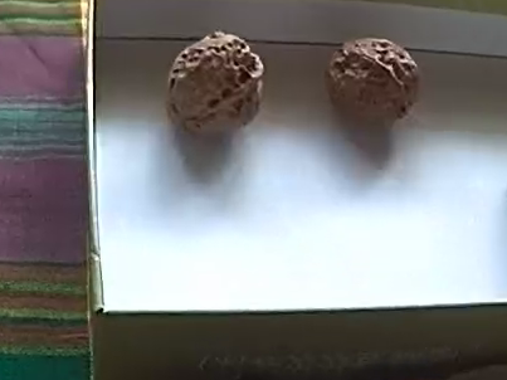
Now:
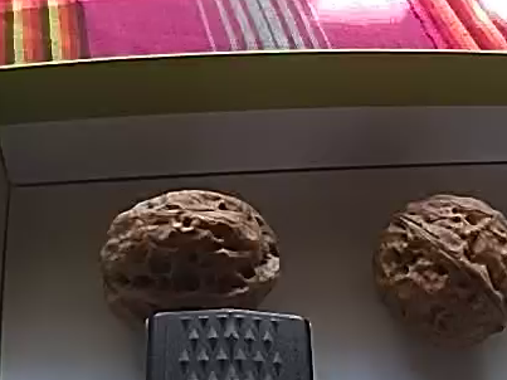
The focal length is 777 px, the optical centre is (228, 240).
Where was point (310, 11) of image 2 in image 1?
out of view
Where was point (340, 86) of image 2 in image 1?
out of view
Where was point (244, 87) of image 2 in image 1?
out of view
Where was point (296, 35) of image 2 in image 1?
out of view
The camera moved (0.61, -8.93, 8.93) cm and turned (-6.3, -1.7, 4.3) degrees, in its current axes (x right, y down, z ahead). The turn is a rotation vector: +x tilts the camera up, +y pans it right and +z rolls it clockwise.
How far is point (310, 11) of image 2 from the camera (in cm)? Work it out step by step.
In image 1: out of view, so can't triangulate
Depth by eye ≈ 21.3 cm
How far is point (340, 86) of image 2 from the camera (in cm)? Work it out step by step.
In image 1: out of view, so can't triangulate
Depth by eye ≈ 15.5 cm
